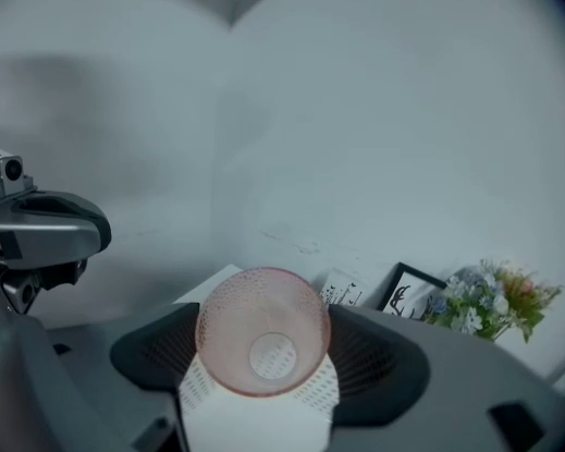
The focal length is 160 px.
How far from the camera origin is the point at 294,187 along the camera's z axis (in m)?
0.437

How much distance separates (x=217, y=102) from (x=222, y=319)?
2.094ft

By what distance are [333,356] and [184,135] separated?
0.580m

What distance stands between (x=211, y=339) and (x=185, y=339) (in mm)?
18

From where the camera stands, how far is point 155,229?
417 mm

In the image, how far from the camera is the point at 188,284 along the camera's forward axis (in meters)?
0.599

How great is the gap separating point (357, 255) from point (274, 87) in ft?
1.631

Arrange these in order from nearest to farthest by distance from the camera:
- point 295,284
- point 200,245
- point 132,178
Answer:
point 295,284 < point 132,178 < point 200,245

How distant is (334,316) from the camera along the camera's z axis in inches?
3.18

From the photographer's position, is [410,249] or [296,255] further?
[296,255]

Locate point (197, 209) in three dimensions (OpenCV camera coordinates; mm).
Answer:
(-309, -60, 550)

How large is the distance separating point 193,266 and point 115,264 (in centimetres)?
30.4

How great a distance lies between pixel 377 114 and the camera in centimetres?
30.6

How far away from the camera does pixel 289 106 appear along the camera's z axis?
0.379 meters

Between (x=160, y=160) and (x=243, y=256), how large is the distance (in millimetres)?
414

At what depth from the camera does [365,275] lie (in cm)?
40.3

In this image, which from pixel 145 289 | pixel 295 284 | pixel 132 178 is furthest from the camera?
pixel 145 289

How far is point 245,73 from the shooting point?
0.390 metres

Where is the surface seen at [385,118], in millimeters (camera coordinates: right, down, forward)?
(234, -232, 300)

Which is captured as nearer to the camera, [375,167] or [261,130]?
[375,167]

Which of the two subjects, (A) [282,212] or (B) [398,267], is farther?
(A) [282,212]

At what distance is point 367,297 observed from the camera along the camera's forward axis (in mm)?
403

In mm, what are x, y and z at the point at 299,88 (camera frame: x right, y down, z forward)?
(55, -350, 353)
